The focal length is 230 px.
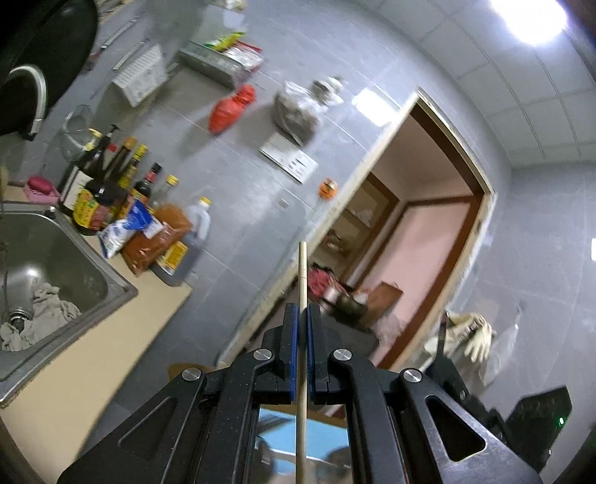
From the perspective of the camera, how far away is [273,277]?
71.2 centimetres

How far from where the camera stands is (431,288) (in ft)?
3.355

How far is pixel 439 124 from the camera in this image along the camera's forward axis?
847 mm

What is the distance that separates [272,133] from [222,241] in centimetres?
37.0

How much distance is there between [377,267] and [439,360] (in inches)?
73.24

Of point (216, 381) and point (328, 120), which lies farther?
point (328, 120)

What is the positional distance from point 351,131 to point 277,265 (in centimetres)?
52.9

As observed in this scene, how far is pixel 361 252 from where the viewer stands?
6.893 feet

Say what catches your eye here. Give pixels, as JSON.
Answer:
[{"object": "thin wooden chopstick", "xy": [303, 283]}, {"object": "steel sink", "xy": [56, 261]}, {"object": "beige counter", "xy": [93, 354]}]

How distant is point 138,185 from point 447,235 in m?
1.692

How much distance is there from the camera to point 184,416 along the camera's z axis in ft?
0.148

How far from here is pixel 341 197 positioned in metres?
0.735

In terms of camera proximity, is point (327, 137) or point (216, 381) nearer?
point (216, 381)

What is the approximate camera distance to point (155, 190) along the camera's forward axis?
1.848 feet

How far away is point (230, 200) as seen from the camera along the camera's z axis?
64.9cm

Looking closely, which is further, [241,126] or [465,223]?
[465,223]

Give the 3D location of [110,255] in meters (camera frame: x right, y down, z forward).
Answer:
(-0.447, 0.010, 0.405)

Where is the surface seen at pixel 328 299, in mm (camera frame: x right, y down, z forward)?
(205, 332, 1556)
